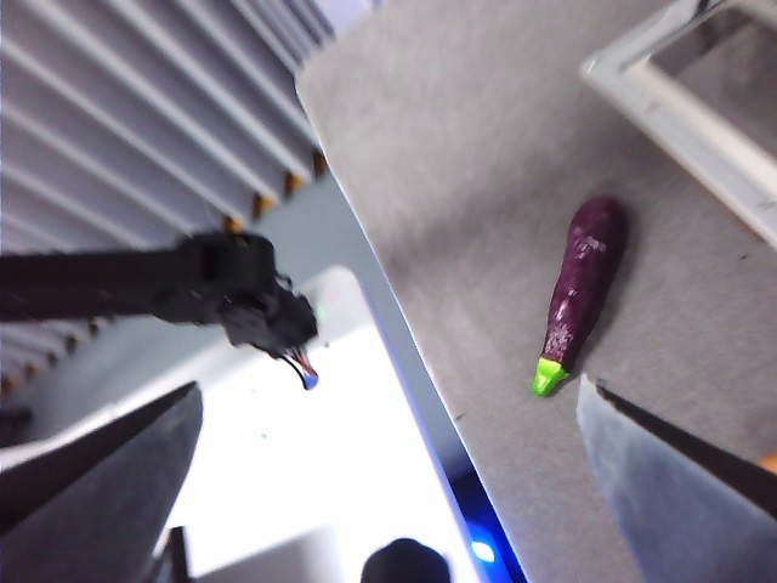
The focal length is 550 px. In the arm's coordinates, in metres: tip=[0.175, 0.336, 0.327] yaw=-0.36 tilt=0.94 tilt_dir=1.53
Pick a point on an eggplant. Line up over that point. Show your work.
Eggplant: pixel (582, 290)
Spot straight below the gripper: (567, 525)
Gap right in the image: about 0.038 m
Gap up in the image: about 0.160 m
Image right, in the arm's axes = (cos(yaw), sin(yaw)) = (cos(-0.36), sin(-0.36)) = (0.936, -0.352)
Image up, in the arm's axes = (-sin(yaw), cos(yaw)) = (0.352, 0.936)
Move = gap right * image right + gap up * image up = 0.038 * (0.936, -0.352) + 0.160 * (0.352, 0.936) = (0.092, 0.136) m
Goal = tip + move = (0.175, 0.336) + (0.092, 0.136) = (0.267, 0.472) m
Length of the move = sqrt(0.092^2 + 0.136^2) = 0.164 m
Lined up already (within 0.02 m)? 0.164 >= 0.02, so no
